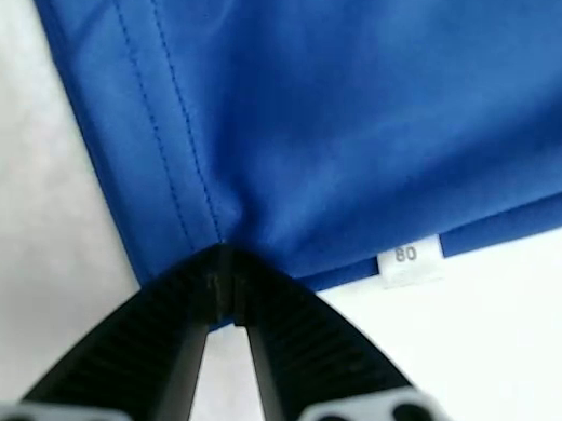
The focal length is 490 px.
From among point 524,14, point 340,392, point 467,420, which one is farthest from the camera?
point 467,420

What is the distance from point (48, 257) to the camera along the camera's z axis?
0.12 metres

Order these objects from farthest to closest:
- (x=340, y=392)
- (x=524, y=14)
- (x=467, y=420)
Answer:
(x=467, y=420), (x=524, y=14), (x=340, y=392)

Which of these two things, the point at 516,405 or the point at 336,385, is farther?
the point at 516,405

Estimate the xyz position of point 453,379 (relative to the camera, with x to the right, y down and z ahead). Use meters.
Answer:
(0.043, 0.042, 0.127)

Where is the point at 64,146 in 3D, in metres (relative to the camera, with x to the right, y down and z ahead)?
(-0.052, -0.015, 0.114)

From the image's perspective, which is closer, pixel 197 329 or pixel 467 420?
pixel 197 329

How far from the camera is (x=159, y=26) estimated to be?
10.7 cm

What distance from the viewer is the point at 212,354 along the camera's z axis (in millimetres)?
128

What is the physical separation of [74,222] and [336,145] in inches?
2.65

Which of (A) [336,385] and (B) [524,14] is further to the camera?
(B) [524,14]

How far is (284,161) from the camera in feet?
0.37

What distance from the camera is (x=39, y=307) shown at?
12.7cm

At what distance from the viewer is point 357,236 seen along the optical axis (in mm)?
117

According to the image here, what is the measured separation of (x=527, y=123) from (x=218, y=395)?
102 millimetres

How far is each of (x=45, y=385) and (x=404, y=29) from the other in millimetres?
100

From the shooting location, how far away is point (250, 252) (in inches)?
4.77

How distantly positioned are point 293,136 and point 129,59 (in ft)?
0.14

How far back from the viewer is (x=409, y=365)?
12.7 centimetres

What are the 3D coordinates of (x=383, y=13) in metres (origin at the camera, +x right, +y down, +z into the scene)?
(0.022, -0.043, 0.106)

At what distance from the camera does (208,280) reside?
112mm

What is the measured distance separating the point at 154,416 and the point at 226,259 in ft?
0.15

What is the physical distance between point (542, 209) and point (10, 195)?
0.13 meters
